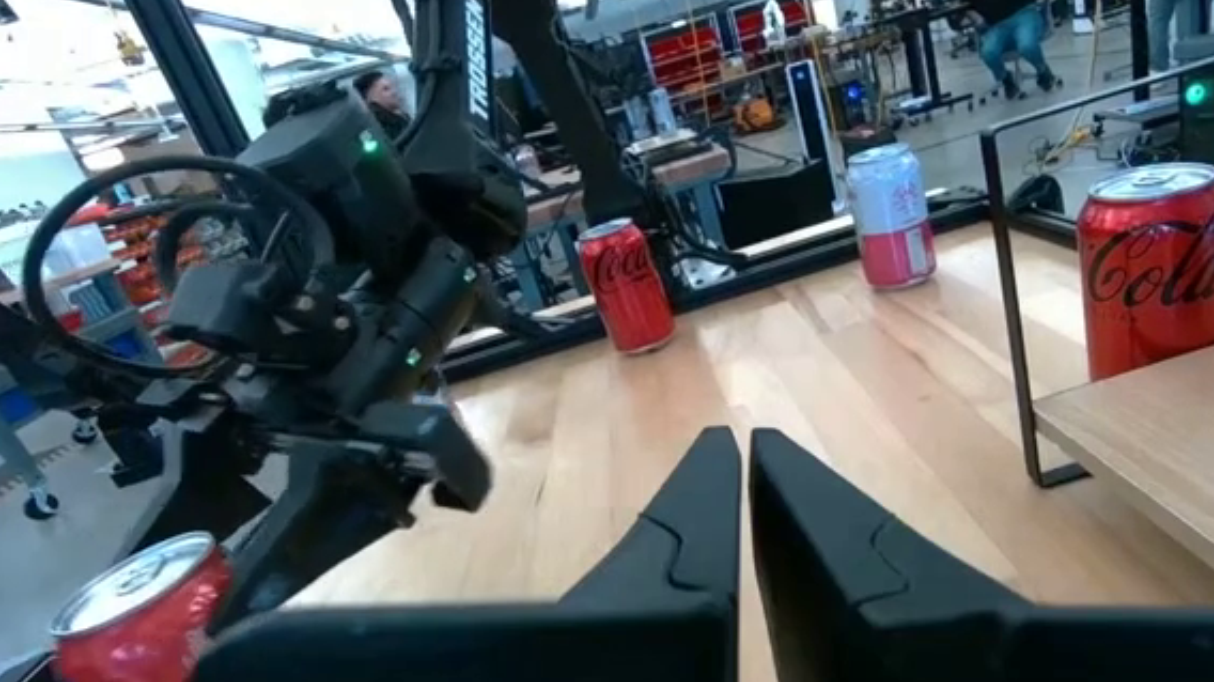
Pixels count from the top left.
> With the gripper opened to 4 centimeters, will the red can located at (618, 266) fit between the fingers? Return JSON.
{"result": false}
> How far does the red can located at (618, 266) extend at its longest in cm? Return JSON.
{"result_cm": 12.4}
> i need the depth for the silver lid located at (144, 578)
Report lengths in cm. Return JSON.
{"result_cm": 25.6}
